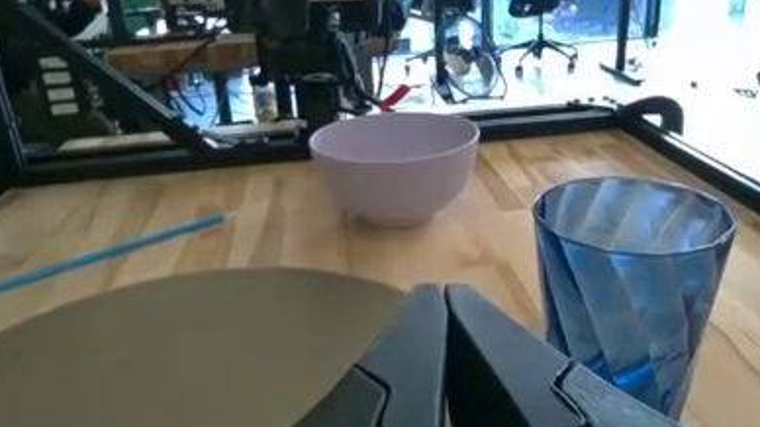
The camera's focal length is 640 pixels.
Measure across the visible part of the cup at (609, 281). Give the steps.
Actual size ~ 7.3 cm
Edge pixels: (539, 260), (709, 312)
Size in the image = sqrt((709 - 539)**2 + (312 - 260)**2) = 178 px
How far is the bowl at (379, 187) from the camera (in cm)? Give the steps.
Actual size ~ 12.3 cm
Edge pixels: (322, 170), (471, 170)
Size in the image = 471 - 322 = 149 px
Distance from the camera = focal length * actual size / size in the image = 640 * 12.3 / 149 = 52.8 cm
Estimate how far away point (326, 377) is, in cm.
37.8
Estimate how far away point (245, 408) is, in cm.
35.7
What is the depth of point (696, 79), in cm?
405.9
